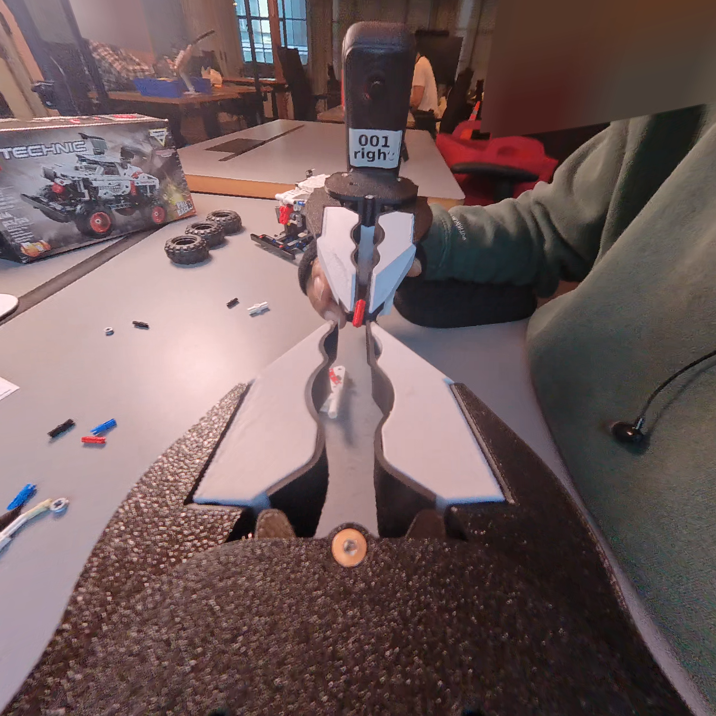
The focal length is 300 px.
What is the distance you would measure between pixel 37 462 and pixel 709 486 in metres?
0.398

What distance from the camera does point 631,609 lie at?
0.167 metres

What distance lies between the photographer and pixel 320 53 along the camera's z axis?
4.868 m

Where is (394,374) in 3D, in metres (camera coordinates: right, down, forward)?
(0.012, 0.005, 0.101)

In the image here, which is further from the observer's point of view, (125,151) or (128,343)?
(125,151)

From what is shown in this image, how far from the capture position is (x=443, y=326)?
348 mm

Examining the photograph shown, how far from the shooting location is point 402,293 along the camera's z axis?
14.42 inches

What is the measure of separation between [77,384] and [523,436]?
383 millimetres

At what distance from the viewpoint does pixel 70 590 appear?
0.160 meters

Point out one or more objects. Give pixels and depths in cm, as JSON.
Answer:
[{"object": "red pin", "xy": [358, 312], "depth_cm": 15.6}, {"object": "table", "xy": [162, 360], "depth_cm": 28.9}]

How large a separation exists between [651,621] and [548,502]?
192mm

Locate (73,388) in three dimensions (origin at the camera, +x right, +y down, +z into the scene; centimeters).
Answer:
(-24.5, 2.6, 25.8)

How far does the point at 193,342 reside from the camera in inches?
12.21

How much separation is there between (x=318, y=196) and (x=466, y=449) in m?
0.218

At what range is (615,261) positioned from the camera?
221mm

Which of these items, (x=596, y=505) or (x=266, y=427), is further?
(x=596, y=505)

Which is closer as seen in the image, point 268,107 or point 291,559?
point 291,559

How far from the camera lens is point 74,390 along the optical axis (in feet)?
0.842
